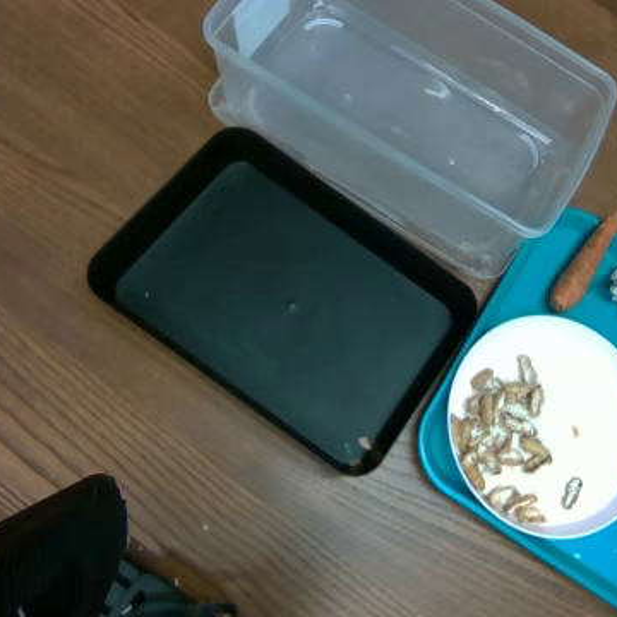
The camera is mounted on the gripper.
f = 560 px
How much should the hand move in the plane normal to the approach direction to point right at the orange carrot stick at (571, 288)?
Right by 163 millimetres, then down by 132 millimetres.
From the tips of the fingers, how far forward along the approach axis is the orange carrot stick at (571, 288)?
393 millimetres.
